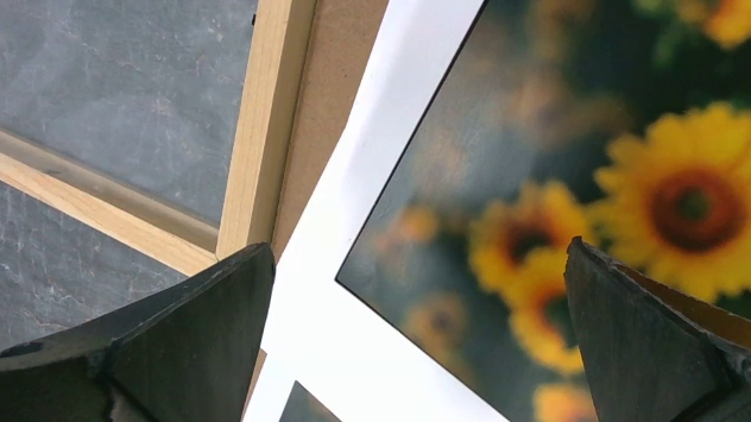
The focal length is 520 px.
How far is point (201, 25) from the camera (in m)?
0.22
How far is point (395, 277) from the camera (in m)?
0.19
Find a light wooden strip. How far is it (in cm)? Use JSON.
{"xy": [269, 81], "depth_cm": 19.0}
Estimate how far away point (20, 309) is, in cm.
30.1
